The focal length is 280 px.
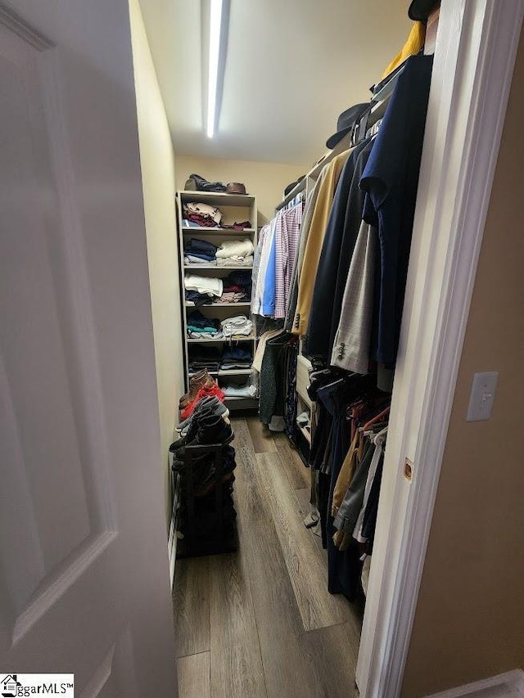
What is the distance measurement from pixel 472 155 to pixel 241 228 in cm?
221

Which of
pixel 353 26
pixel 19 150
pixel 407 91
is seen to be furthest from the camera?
pixel 353 26

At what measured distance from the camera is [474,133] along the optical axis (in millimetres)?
520

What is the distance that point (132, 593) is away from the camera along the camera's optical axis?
20.7 inches

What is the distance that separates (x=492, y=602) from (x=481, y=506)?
15.6 inches

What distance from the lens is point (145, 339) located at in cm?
51

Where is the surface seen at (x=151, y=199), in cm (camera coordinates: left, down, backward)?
(48, -65, -119)

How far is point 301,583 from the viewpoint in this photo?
1.30m

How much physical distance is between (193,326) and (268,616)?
2116 mm

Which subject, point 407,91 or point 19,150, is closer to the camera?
point 19,150

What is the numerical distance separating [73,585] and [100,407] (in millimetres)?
257

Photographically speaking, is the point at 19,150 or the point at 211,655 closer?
the point at 19,150

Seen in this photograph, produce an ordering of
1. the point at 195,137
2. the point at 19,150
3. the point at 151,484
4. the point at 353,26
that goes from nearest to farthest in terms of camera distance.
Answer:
the point at 19,150 < the point at 151,484 < the point at 353,26 < the point at 195,137

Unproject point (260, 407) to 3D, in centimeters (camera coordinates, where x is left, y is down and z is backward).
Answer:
(1, 52, -246)

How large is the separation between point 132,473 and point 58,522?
130mm

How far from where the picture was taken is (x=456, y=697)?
92cm

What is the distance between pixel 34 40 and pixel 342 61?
1.73 metres

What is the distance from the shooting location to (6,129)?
0.96 ft

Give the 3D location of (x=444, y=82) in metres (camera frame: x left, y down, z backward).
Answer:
(-0.37, -0.54, -0.56)

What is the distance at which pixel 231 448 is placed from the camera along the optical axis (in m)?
1.50

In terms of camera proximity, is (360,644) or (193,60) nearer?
(360,644)

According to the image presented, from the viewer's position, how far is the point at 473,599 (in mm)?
842

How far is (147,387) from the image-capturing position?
0.52 m
